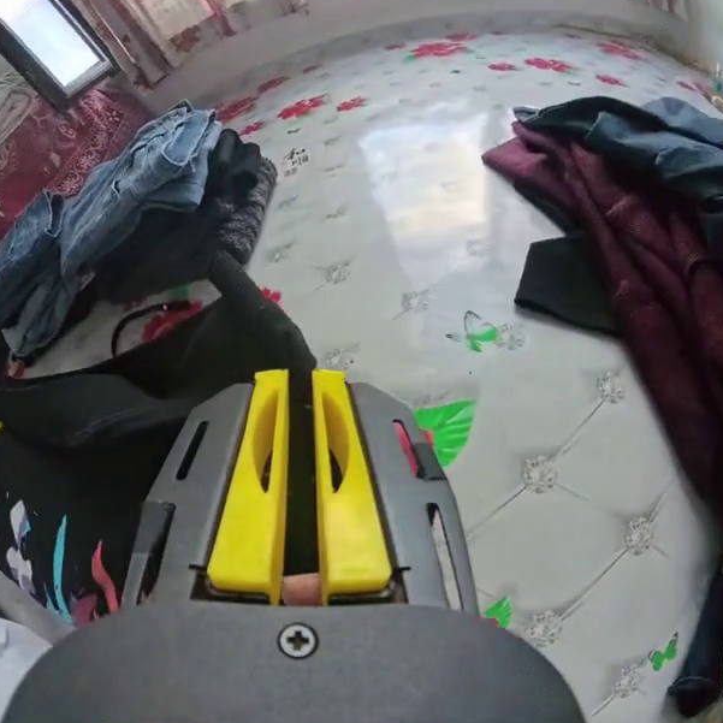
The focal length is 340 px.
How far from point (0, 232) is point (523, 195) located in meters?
1.468

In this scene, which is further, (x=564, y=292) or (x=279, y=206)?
(x=279, y=206)

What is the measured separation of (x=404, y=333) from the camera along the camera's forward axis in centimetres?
41.4

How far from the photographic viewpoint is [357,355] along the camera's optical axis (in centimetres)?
41.2

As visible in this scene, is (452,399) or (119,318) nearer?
(452,399)

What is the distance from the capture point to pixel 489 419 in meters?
0.342

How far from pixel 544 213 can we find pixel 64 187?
1572 millimetres

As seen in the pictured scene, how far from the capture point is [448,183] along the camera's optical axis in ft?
1.766

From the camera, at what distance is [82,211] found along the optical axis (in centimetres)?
48.0

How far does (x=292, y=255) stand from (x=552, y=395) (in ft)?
1.389

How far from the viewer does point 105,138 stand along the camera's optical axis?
1.063m

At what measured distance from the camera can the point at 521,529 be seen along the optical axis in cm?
28.2

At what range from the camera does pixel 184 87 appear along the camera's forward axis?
1217mm

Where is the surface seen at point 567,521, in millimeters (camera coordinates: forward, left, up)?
(275, -202, -143)

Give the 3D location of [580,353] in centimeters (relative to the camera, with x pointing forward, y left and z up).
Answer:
(35.3, -25.1, 1.2)

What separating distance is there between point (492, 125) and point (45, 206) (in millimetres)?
1022

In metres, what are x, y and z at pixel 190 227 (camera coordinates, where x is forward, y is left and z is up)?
(0.506, 0.282, 0.236)

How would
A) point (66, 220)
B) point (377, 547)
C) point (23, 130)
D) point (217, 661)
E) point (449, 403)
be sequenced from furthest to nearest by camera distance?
point (23, 130) > point (66, 220) > point (449, 403) > point (377, 547) > point (217, 661)

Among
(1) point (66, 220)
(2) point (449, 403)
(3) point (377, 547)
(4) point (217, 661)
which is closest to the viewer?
(4) point (217, 661)

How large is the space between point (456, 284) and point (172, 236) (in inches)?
18.58

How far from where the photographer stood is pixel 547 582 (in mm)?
252

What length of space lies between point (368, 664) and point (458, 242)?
1.631ft

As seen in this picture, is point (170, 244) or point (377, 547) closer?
point (377, 547)
